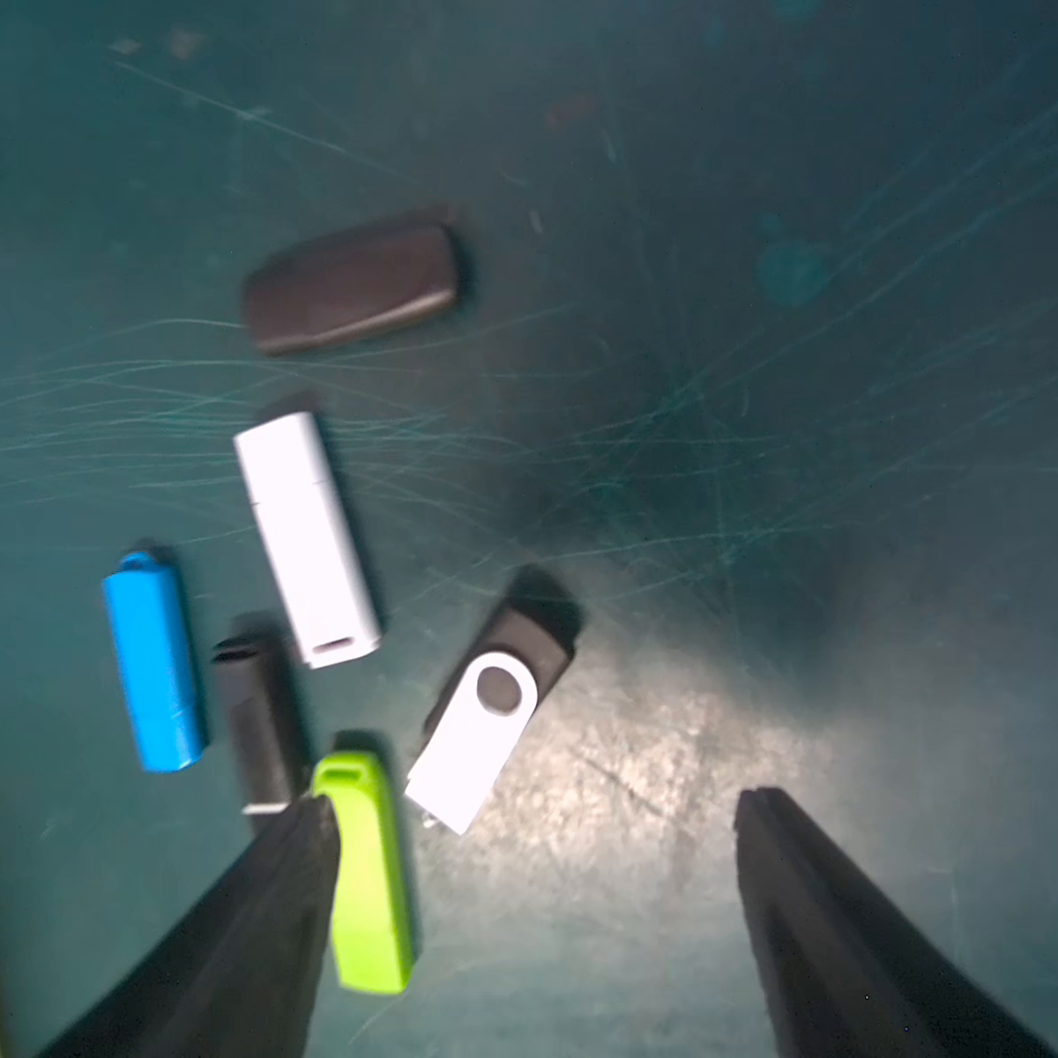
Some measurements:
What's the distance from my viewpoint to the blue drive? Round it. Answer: 6 inches
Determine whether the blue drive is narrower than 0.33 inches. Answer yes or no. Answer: no
